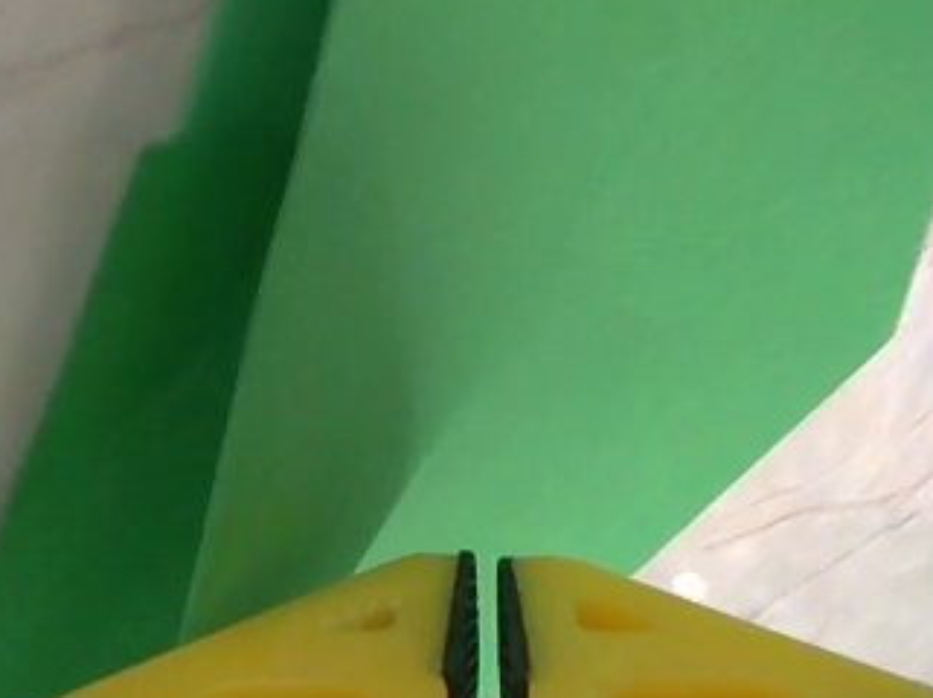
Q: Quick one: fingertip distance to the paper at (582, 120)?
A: 42 mm.
